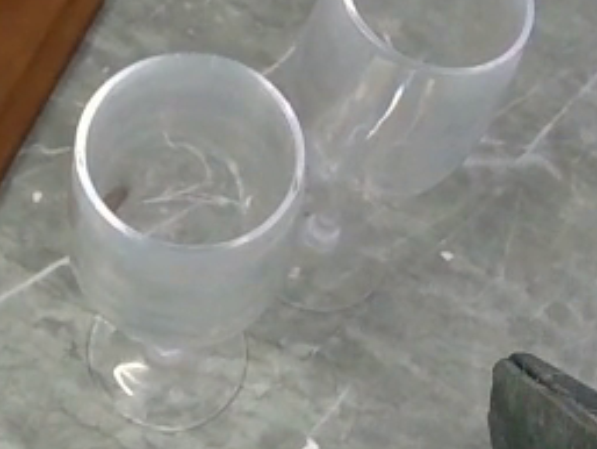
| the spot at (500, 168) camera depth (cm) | 46 |
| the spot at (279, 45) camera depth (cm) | 47 |
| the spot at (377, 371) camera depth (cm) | 40 |
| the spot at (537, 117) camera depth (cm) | 48 |
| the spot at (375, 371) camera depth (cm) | 40 |
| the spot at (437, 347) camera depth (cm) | 41 |
